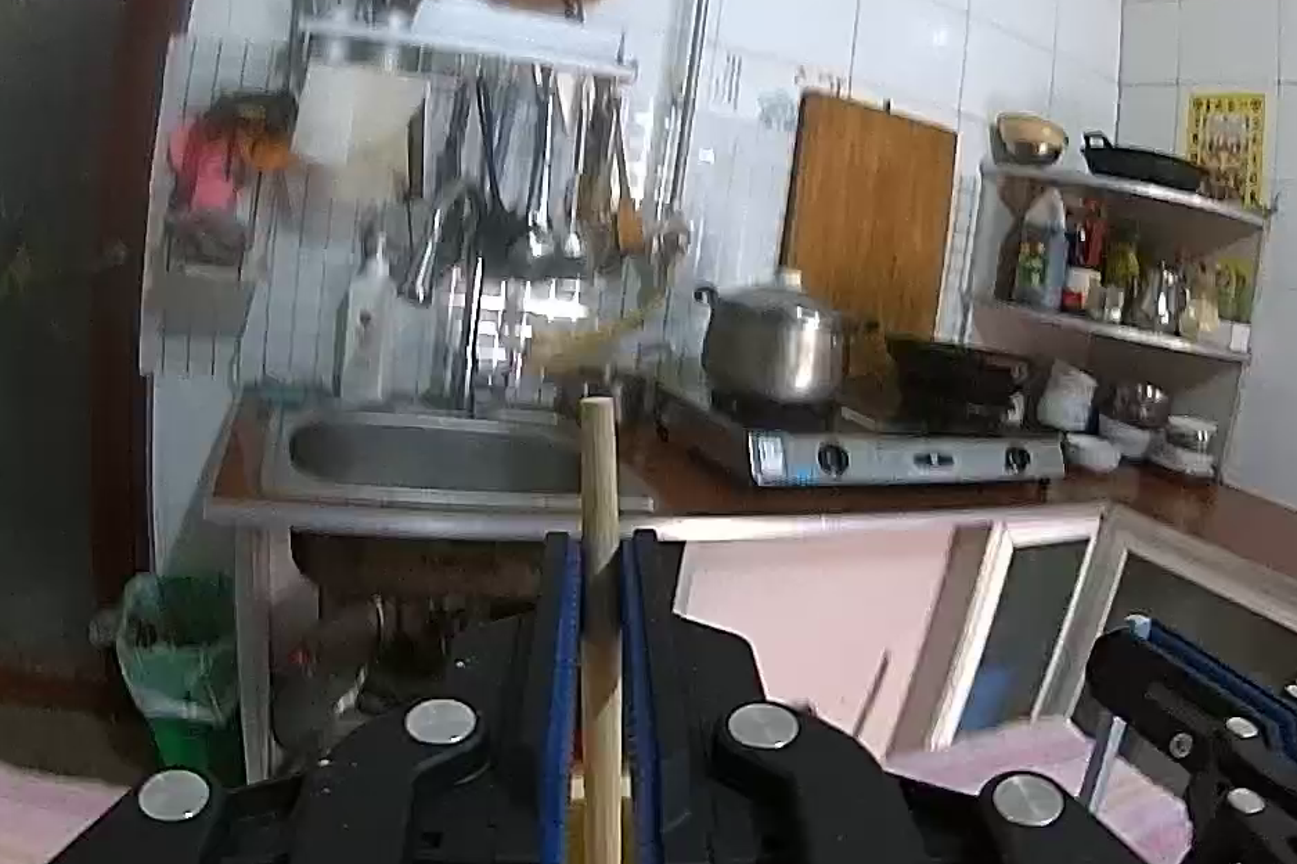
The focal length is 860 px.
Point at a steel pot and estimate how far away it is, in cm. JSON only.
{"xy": [771, 338], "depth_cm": 130.9}
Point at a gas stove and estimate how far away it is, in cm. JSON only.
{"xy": [832, 445], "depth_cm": 125.4}
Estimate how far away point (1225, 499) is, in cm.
151.0
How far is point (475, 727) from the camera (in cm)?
7.6
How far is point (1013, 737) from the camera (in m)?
0.59
